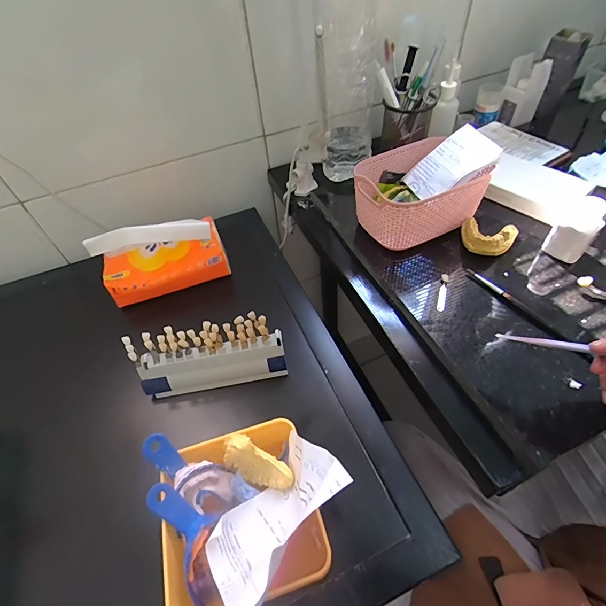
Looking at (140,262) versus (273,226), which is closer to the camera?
(140,262)

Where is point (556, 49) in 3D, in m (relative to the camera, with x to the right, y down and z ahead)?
(0.514, -0.515, 0.724)

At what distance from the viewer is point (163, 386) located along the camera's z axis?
0.441 metres

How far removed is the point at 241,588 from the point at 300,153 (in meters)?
0.569

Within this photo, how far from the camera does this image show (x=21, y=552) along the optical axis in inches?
16.70

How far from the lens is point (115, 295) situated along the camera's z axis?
52.4 centimetres

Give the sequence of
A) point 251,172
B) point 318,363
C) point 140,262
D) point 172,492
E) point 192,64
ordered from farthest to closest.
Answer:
point 251,172, point 192,64, point 140,262, point 318,363, point 172,492

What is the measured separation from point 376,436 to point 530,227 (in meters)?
0.380

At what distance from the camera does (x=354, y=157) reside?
0.636m

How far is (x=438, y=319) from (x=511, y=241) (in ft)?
0.536

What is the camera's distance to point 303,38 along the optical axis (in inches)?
18.66

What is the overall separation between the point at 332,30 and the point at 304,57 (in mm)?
76

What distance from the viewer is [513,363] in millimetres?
371

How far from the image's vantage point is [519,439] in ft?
1.072

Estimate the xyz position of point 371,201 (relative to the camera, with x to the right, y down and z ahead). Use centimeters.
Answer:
(8.8, -13.0, 45.8)

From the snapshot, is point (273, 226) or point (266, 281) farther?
point (273, 226)

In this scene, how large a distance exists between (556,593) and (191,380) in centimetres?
46.1

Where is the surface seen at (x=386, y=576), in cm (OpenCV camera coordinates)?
(7.6, 24.9, 32.4)

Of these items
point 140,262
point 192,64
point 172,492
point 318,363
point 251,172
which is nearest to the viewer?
point 172,492

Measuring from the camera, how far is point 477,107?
2.370 ft

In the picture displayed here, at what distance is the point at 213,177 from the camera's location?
0.724 m

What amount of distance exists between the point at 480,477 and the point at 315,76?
0.535m
